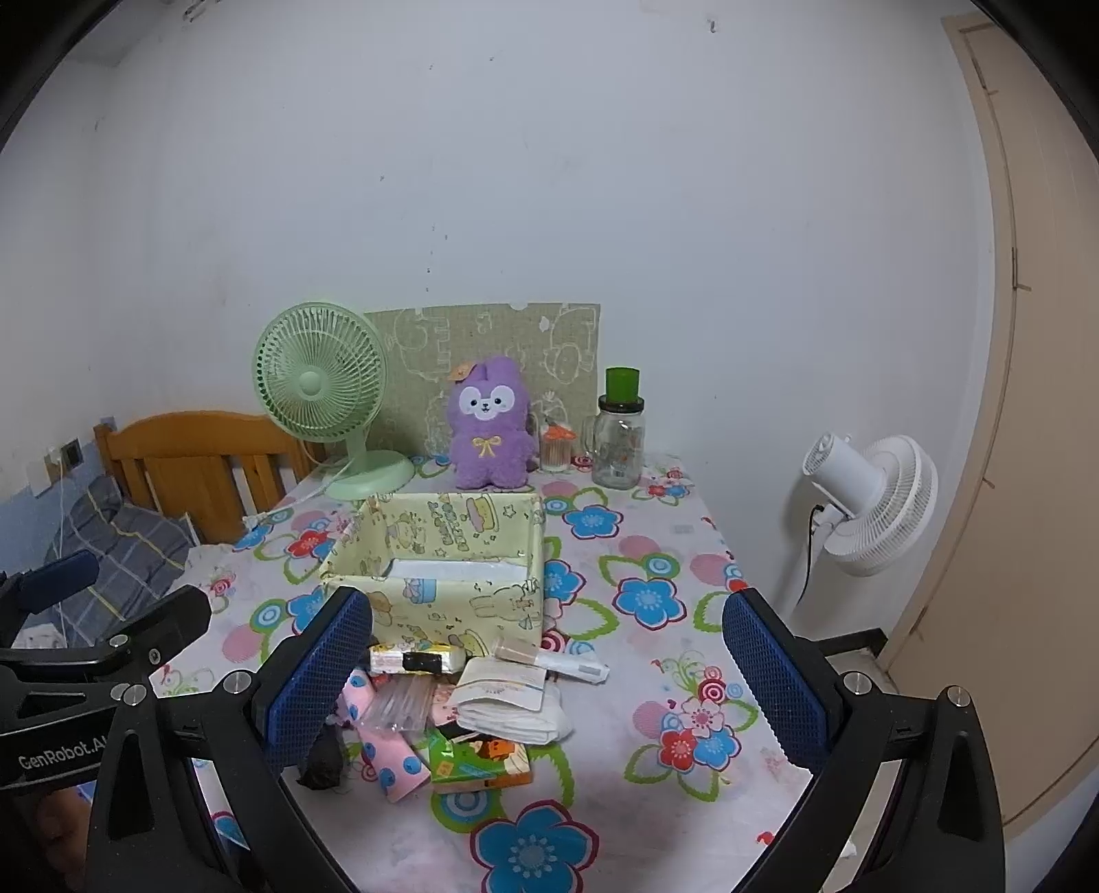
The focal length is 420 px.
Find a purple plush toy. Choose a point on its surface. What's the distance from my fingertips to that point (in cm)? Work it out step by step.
Where the fingertips would meet: at (549, 587), depth ≈ 12.9 cm
Purple plush toy: at (486, 413), depth ≈ 66.6 cm
Ahead = object depth - fingertip depth = 66.6 - 12.9 = 53.7 cm
Right of the fingertips ≈ -9.6 cm
Down from the fingertips ≈ -12.7 cm
Straight-line distance = √(ahead² + right² + down²) = √(53.7² + (-9.6)² + (-12.7)²) = 56.0 cm
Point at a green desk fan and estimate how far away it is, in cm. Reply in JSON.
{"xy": [318, 364], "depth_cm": 51.5}
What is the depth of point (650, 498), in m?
0.646
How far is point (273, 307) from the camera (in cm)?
68.0
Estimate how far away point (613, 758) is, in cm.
27.0
